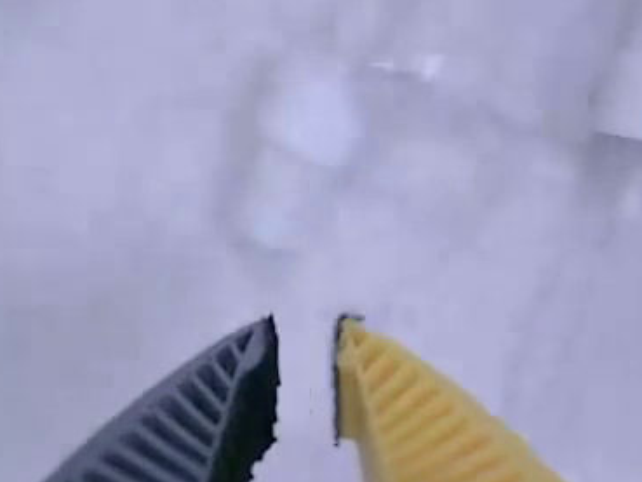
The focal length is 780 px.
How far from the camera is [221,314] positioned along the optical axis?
0.701 ft

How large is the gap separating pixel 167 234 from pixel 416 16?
0.282 ft

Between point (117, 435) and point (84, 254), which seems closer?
point (117, 435)

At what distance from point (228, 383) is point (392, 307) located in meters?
0.101

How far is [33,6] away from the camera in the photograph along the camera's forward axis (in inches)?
7.93

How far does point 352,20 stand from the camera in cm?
19.0

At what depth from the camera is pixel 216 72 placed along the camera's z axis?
19.9 cm

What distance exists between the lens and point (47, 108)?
0.207 metres

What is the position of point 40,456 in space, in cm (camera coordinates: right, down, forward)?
(-8.2, 6.3, 23.4)

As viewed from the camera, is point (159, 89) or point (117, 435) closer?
point (117, 435)

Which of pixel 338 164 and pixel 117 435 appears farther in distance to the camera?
pixel 338 164

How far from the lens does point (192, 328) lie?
21.6 centimetres

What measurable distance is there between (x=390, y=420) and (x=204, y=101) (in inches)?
4.71

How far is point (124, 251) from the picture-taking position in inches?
8.41

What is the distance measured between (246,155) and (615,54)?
9.4cm

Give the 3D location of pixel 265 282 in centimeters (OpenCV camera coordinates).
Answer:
(-1.5, 1.1, 21.0)

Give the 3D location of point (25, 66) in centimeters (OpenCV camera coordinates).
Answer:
(-7.7, -4.5, 20.6)

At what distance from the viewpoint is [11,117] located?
20.9cm

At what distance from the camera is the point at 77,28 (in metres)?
0.201

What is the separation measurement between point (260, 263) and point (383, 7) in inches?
2.87

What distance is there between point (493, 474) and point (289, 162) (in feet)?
0.396
